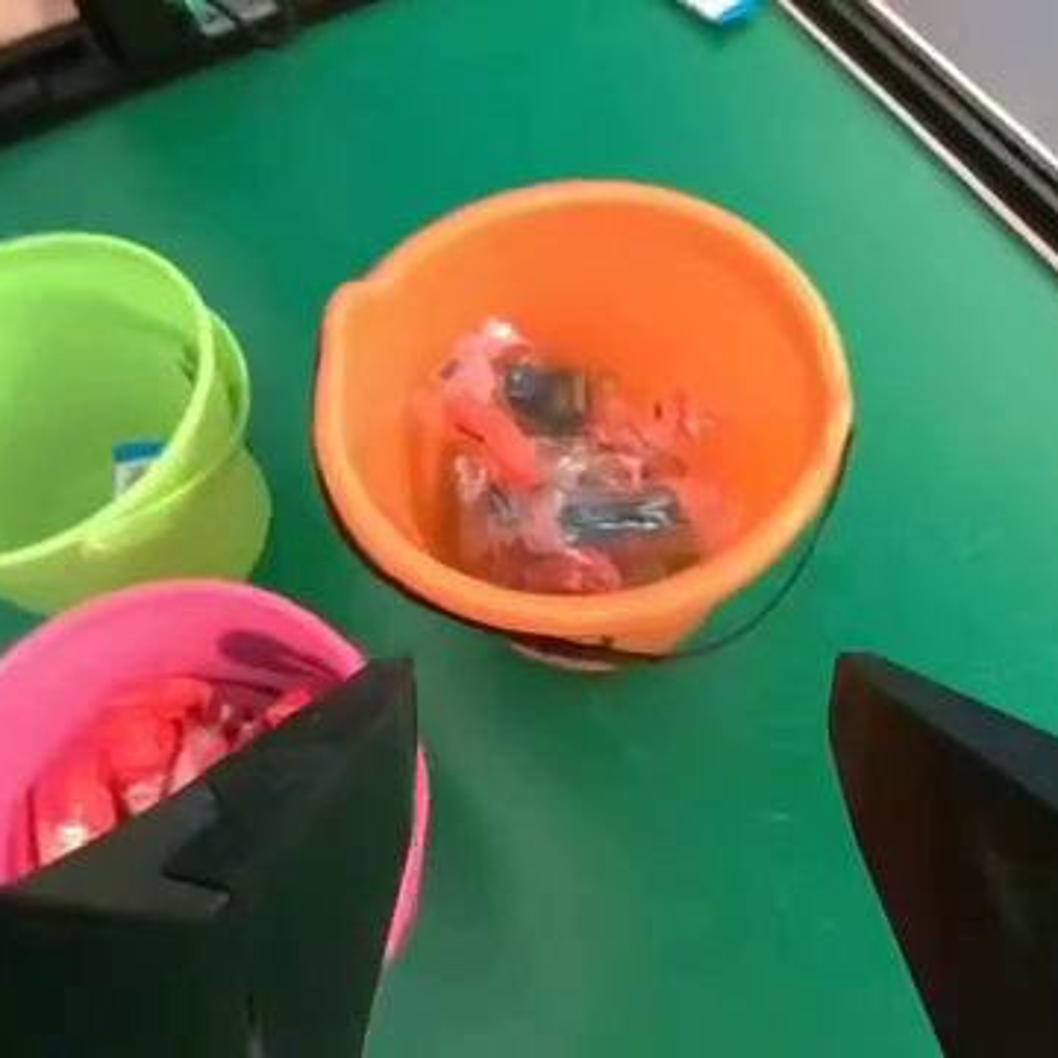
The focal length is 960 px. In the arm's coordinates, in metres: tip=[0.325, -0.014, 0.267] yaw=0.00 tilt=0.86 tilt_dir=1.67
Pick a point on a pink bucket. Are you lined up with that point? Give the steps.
Pink bucket: pixel (139, 633)
Spot straight below the gripper: (665, 941)
Gap right in the picture ~ -0.166 m
Gap up in the picture ~ 0.083 m
Picture right, in the arm's axes = (cos(yaw), sin(yaw)) = (cos(0.00), sin(0.00)) = (1.000, 0.000)
Picture up, in the arm's axes = (-sin(yaw), cos(yaw)) = (0.000, 1.000)
Move = gap right * picture right + gap up * picture up = -0.166 * (1.000, 0.000) + 0.083 * (0.000, 1.000) = (-0.166, 0.083) m
Goal = tip + move = (0.325, -0.014) + (-0.166, 0.083) = (0.159, 0.069) m
Distance to move = sqrt((-0.166)**2 + 0.083**2) = 0.186 m
Lined up (within 0.02 m)? 0.186 >= 0.02, so no
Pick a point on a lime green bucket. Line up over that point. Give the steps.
Lime green bucket: pixel (54, 354)
Spot straight below the gripper: (665, 941)
Gap right in the picture ~ -0.252 m
Gap up in the picture ~ 0.227 m
Picture right, in the arm's axes = (cos(yaw), sin(yaw)) = (cos(0.00), sin(0.00)) = (1.000, 0.000)
Picture up, in the arm's axes = (-sin(yaw), cos(yaw)) = (0.000, 1.000)
Move = gap right * picture right + gap up * picture up = -0.252 * (1.000, 0.000) + 0.227 * (0.000, 1.000) = (-0.252, 0.227) m
Goal = tip + move = (0.325, -0.014) + (-0.252, 0.227) = (0.073, 0.213) m
Distance to move = sqrt((-0.252)**2 + 0.227**2) = 0.339 m
Lined up to begin with (within 0.02 m)? 0.339 >= 0.02, so no
